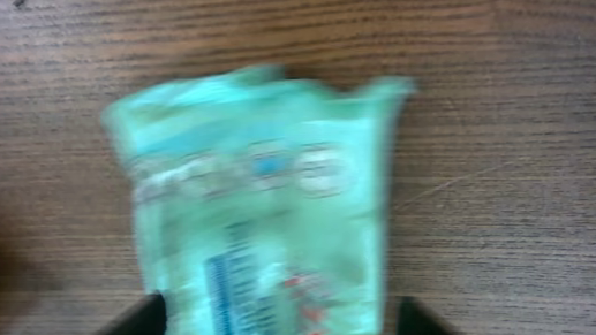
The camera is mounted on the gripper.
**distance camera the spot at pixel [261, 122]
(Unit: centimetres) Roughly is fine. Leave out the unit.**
10

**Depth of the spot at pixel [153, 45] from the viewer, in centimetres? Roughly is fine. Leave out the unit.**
12

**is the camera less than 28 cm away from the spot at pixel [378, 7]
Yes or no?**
yes

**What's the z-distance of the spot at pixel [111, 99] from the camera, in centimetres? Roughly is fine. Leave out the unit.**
12

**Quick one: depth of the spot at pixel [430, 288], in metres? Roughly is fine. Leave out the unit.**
0.14

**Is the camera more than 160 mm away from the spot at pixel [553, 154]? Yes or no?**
no

